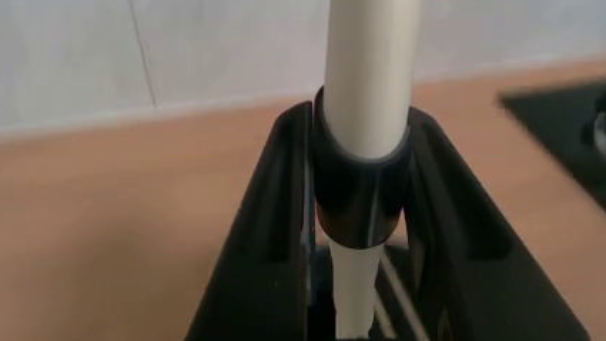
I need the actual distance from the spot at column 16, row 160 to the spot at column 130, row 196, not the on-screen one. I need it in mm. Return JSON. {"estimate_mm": 156}
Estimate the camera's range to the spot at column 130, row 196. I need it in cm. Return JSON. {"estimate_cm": 53.1}
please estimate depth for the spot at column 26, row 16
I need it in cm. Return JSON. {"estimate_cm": 54.5}
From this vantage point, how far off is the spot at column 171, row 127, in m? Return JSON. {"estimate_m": 0.620}
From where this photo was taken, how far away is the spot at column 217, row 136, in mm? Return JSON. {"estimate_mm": 613}
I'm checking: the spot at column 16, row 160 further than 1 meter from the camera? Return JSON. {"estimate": false}
